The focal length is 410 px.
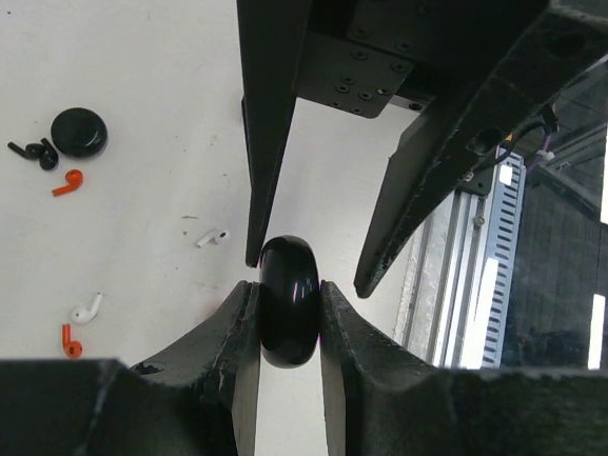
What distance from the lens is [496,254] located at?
478 mm

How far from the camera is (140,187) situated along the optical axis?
0.40 meters

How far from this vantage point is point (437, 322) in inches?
17.40

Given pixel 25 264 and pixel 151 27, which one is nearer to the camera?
pixel 25 264

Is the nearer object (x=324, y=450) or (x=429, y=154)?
(x=429, y=154)

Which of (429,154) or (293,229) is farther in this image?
(293,229)

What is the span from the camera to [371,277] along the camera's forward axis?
0.16 m

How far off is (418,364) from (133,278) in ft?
1.16

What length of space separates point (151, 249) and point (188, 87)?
0.18m

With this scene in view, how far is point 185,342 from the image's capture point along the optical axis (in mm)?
88

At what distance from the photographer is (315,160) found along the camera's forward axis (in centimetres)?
45.0

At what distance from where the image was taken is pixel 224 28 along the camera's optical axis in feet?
1.52

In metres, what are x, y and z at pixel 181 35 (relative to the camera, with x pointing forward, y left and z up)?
(0.449, 0.133, 0.209)

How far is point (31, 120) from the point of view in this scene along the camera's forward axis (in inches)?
15.38

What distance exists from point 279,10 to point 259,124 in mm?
35

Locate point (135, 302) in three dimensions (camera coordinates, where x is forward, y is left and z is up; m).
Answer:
(0.374, 0.156, -0.069)

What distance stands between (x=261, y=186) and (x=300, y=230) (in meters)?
0.28

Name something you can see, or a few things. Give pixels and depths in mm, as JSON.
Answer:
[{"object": "black round charging case", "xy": [289, 315], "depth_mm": 135}]
